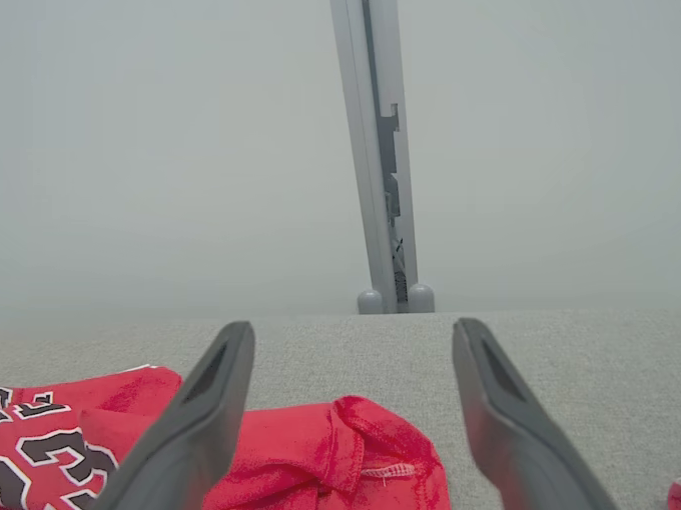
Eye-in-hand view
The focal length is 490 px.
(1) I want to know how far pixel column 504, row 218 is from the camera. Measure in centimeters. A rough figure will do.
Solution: 67
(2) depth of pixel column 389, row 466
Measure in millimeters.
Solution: 260
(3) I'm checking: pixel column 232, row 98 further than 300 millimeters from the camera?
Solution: yes
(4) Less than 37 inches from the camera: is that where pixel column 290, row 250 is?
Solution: yes
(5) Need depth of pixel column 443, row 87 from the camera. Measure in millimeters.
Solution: 618
